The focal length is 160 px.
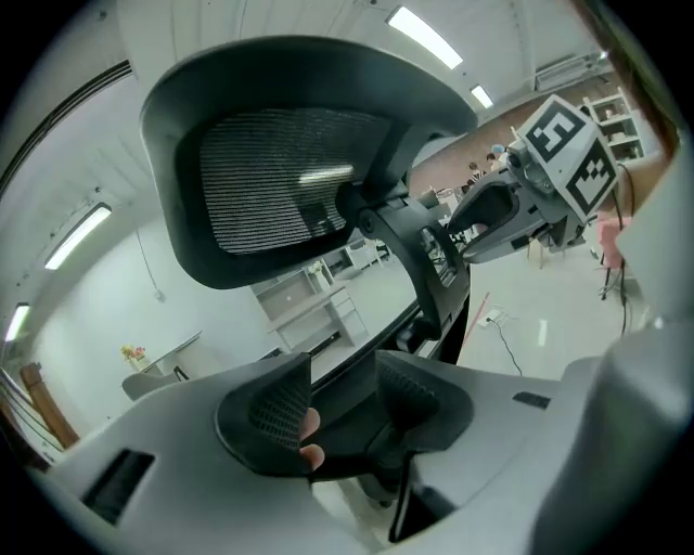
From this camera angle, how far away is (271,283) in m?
1.779

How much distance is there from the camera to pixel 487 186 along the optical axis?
14.9cm

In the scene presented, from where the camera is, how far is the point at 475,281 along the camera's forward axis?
1.762m

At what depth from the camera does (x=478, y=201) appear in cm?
16.3

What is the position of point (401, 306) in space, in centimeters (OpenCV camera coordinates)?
(75.1, 44.0, 219.2)

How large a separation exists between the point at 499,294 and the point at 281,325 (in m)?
2.203

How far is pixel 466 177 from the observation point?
334.2cm

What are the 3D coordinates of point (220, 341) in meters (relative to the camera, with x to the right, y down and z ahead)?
(-1.396, 0.743, 1.463)

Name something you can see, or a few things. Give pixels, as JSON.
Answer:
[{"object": "headrest", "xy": [283, 164]}]

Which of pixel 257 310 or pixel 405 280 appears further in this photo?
pixel 405 280

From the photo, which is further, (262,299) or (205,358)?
(262,299)

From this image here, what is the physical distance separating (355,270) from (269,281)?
3829mm

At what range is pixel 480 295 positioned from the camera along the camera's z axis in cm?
149.2

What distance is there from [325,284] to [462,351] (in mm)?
1523

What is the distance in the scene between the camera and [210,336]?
1.415m

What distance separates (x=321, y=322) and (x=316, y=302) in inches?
18.50

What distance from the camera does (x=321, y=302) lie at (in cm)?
163.2

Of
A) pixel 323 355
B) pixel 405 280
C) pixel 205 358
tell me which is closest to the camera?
pixel 205 358
